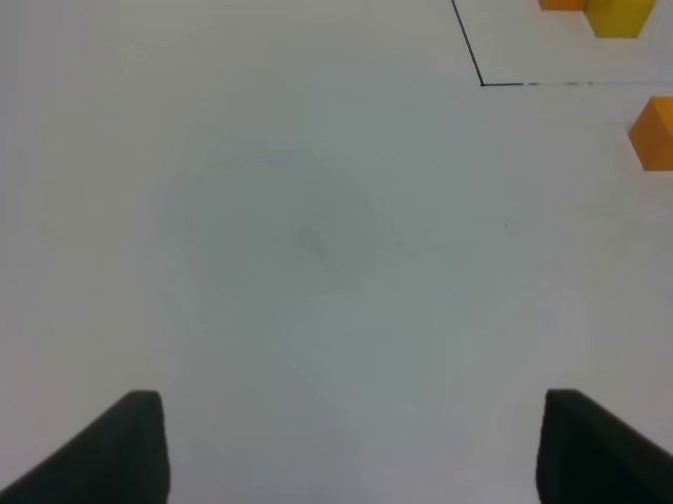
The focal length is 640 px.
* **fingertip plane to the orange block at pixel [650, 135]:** 36.4 cm
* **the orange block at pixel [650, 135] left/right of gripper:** Right
